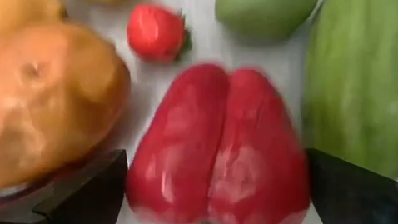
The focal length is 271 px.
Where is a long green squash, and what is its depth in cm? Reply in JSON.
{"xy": [358, 71], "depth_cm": 11.5}
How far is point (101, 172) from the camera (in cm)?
8.2
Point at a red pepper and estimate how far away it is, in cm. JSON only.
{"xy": [221, 155], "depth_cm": 8.5}
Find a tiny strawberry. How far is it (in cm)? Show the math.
Pixel: (156, 32)
Edges: (127, 26), (184, 41)
Apparent size = √((184 − 127)² + (41 − 26)²) = 59 px
Real size ≈ 3.0 cm
Depth = focal length × real size ÷ apparent size = 271 × 3.0 ÷ 59 = 13.8 cm
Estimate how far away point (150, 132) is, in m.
0.093
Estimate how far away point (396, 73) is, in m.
0.113
